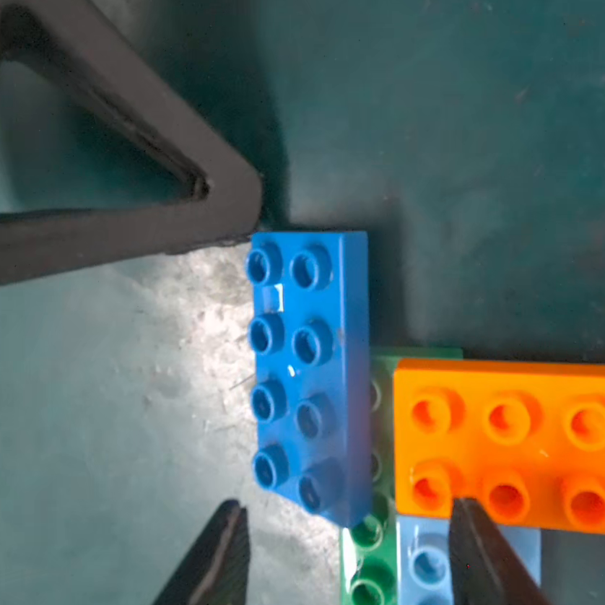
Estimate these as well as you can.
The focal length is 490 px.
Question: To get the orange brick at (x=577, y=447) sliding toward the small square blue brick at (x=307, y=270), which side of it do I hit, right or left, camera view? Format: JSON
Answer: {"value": "right"}

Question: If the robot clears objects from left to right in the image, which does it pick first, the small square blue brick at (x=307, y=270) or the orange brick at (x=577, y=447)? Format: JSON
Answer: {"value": "the small square blue brick"}

